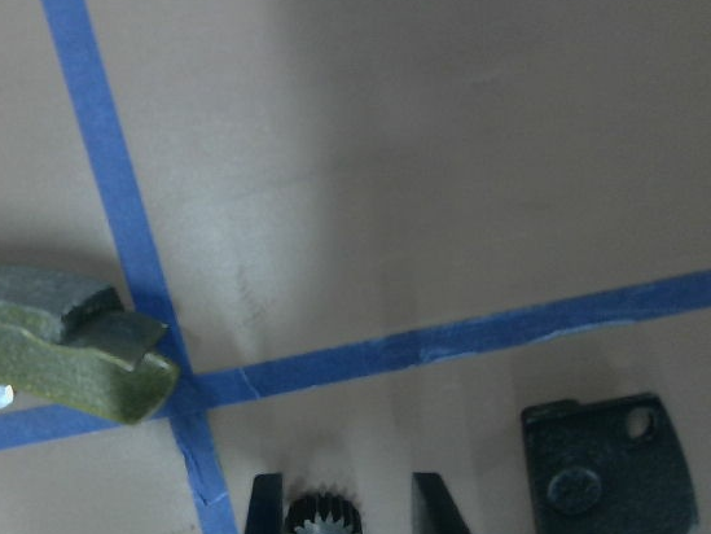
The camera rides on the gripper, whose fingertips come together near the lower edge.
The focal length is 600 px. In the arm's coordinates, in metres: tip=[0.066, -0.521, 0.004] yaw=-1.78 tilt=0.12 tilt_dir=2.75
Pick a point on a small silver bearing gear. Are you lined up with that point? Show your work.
Small silver bearing gear: at (324, 528)
Spot straight below the gripper: (345, 500)
Gap right in the image ≈ -0.006 m
Gap up in the image ≈ -0.006 m
Image right, in the arm's axes = (cos(yaw), sin(yaw)) = (cos(-1.78), sin(-1.78)) = (-0.208, -0.978)
Image up, in the arm's axes = (-sin(yaw), cos(yaw)) = (0.978, -0.208)
Move = gap right × image right + gap up × image up = -0.006 × (-0.208, -0.978) + (-0.006) × (0.978, -0.208) = (-0.005, 0.007) m
Goal = tip + move = (0.066, -0.521) + (-0.005, 0.007) = (0.061, -0.514) m
Distance to move = √((-0.005)² + 0.007²) = 0.009 m
Lined up (within 0.02 m)? 0.009 < 0.02, so yes
